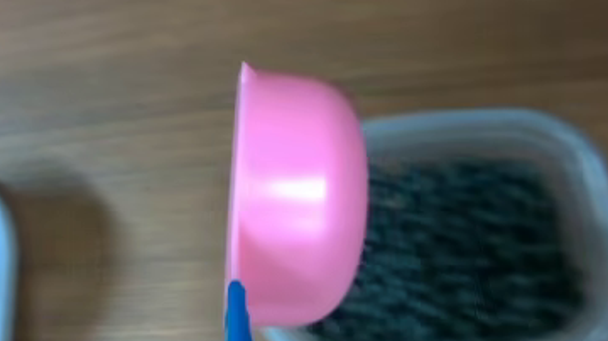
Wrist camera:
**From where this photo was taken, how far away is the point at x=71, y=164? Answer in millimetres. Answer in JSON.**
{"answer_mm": 367}

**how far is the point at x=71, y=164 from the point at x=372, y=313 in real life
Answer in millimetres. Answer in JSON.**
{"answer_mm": 232}

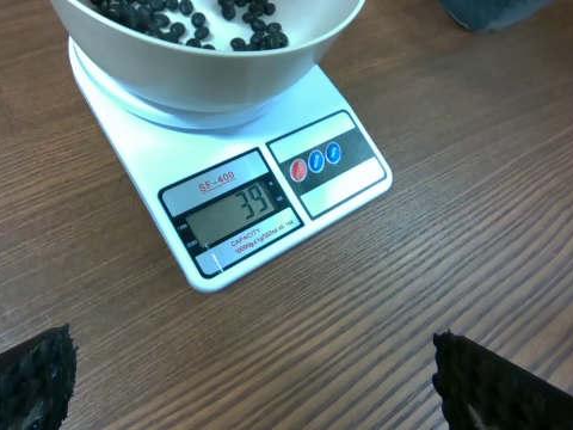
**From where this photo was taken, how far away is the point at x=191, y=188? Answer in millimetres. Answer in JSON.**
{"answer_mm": 215}

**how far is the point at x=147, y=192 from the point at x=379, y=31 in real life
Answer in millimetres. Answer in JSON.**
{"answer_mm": 259}

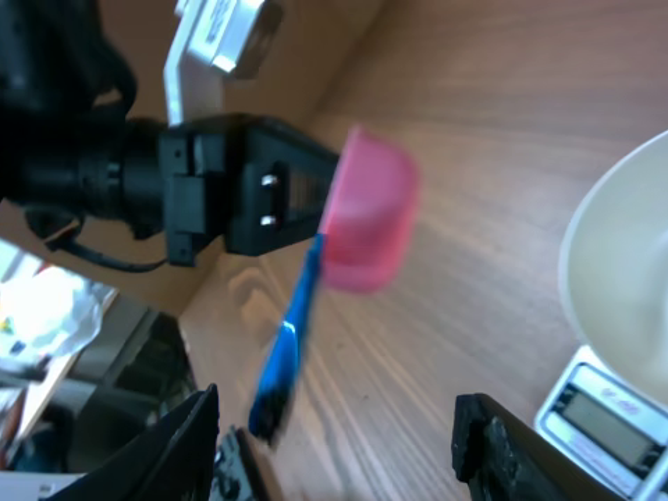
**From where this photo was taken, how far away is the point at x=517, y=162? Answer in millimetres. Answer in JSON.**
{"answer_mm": 458}

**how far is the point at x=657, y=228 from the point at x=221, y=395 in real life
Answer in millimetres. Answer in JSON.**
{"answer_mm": 602}

